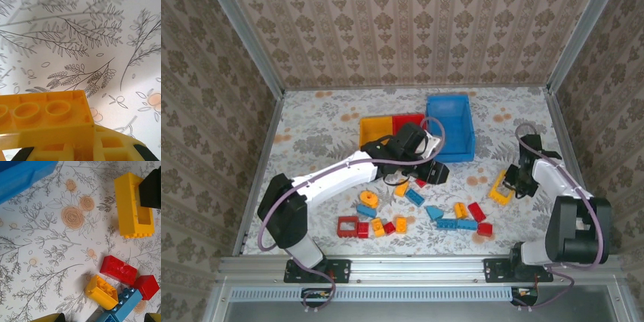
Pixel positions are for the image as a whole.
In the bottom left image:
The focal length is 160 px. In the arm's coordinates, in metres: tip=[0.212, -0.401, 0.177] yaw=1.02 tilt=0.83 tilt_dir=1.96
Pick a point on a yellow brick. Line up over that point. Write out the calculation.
Yellow brick: at (101, 291)
Going straight down, the gripper lands at: (43, 304)
Error right in the picture ~ 0.074 m
Error up in the picture ~ 0.017 m
Picture right, in the arm's axes = (cos(yaw), sin(yaw)) = (cos(1.02), sin(1.02)) = (0.523, 0.852)
Picture up, in the arm's axes = (-sin(yaw), cos(yaw)) = (-0.852, 0.523)
Move = error right * picture right + error up * picture up = 0.074 * (0.523, 0.852) + 0.017 * (-0.852, 0.523) = (0.024, 0.072) m
Target = tip + move = (0.212, -0.401) + (0.024, 0.072) = (0.236, -0.329) m
Length of the move = sqrt(0.024**2 + 0.072**2) = 0.076 m
Lined up before moving (within 0.02 m)? 0.076 >= 0.02, so no
